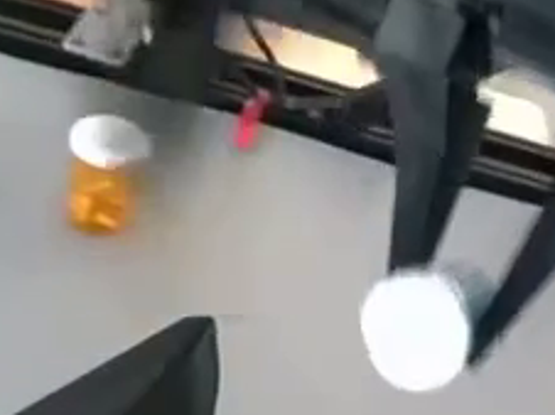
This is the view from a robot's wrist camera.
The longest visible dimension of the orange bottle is 73 mm.
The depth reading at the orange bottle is 483 mm.
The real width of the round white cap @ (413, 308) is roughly 27 mm.
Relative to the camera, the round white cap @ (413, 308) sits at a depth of 192 mm.
